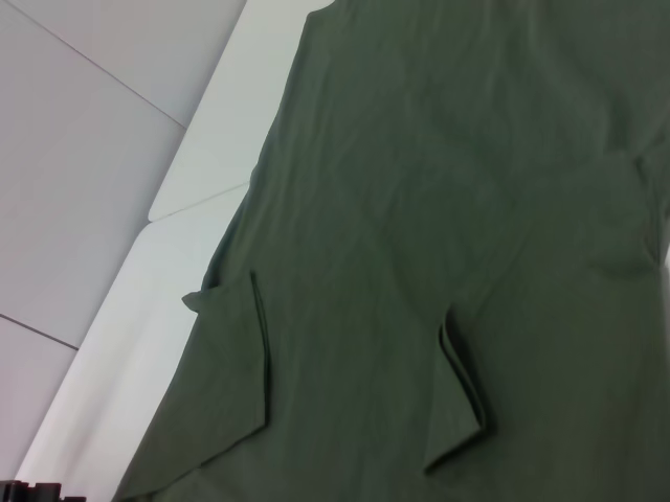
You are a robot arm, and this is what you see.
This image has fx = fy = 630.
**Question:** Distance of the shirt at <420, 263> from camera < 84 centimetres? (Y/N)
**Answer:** Y

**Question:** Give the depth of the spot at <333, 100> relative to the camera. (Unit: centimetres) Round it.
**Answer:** approx. 68 centimetres

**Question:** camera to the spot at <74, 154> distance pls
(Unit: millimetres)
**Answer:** approx. 953 millimetres

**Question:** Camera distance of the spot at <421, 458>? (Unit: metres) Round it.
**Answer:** approx. 0.34 metres

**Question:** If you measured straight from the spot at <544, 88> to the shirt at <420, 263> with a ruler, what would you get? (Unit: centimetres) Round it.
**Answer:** approx. 14 centimetres

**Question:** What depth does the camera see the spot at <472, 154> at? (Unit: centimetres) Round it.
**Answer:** approx. 45 centimetres

